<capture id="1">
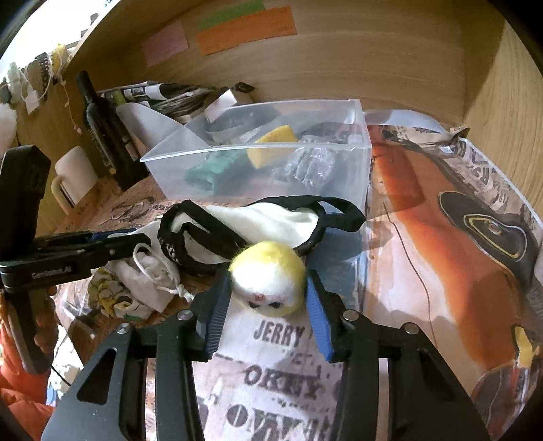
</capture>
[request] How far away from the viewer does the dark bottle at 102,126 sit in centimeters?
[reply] Approximately 27.2 cm.
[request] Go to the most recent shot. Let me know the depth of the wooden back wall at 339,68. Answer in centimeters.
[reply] Approximately 27.6 cm.
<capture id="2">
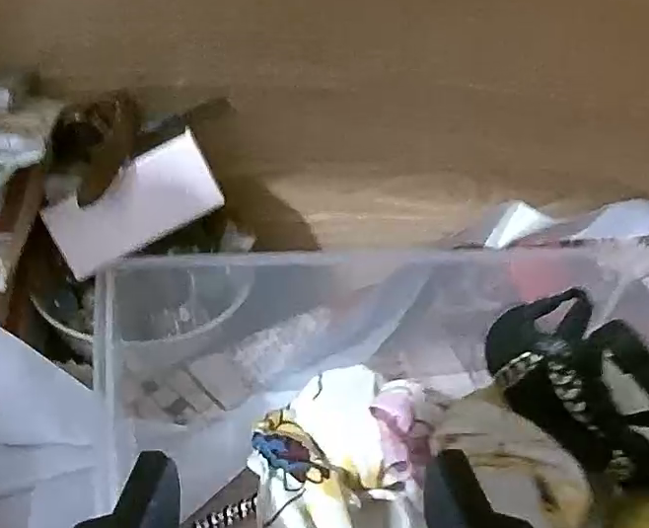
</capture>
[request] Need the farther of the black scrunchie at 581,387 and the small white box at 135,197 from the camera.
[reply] The small white box.
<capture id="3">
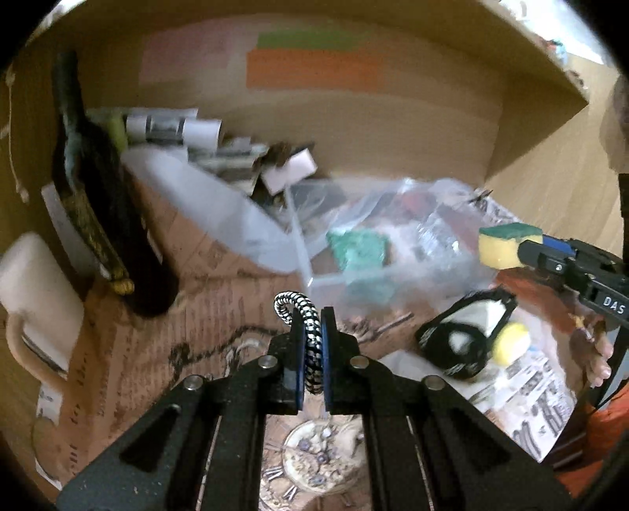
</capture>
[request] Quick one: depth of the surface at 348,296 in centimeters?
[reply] Approximately 20.1 cm.
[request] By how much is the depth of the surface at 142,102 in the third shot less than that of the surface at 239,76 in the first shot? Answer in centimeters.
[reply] 9.9 cm.
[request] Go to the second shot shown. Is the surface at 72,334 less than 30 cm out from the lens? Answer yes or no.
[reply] Yes.
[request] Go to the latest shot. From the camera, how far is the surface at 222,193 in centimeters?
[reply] Approximately 25.0 cm.
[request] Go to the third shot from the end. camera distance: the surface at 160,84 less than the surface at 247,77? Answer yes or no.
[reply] Yes.
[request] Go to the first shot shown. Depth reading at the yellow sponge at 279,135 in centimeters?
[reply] Approximately 24.5 cm.
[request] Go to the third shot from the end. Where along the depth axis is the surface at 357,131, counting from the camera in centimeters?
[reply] Approximately 22.4 cm.
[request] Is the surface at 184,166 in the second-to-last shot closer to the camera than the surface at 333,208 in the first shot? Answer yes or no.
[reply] No.
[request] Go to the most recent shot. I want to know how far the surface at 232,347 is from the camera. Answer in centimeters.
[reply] Approximately 20.0 cm.
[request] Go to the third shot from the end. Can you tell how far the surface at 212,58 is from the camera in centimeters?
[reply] Approximately 32.8 cm.
